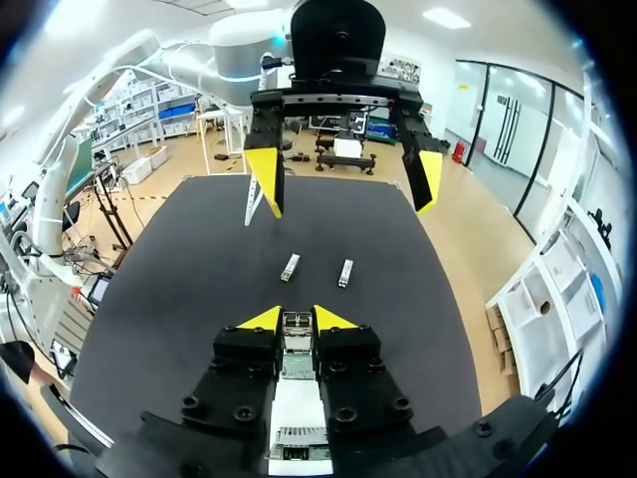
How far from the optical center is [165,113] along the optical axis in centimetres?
305.3

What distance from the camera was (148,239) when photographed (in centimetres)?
38.5

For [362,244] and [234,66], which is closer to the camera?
[234,66]

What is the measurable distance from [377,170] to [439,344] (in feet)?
8.235

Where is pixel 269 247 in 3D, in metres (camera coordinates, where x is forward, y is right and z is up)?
(0.391, -0.066, -0.030)

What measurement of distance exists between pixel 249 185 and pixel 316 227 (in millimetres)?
240

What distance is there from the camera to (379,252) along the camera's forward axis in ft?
1.286

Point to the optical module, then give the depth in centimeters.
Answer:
(297, 324), 11.2 centimeters

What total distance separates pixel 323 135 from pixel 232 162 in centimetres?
157.4

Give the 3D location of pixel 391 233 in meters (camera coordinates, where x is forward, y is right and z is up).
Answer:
(0.434, 0.191, -0.004)

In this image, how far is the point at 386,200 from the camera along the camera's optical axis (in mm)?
529

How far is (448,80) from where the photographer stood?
9.346 feet

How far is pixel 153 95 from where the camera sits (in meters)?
2.818

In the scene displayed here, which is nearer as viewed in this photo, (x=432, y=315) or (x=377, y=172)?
(x=432, y=315)

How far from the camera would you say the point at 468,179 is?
2655 millimetres

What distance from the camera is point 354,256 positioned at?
383 mm

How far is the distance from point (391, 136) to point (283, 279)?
3.924 m

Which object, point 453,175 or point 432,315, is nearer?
point 432,315
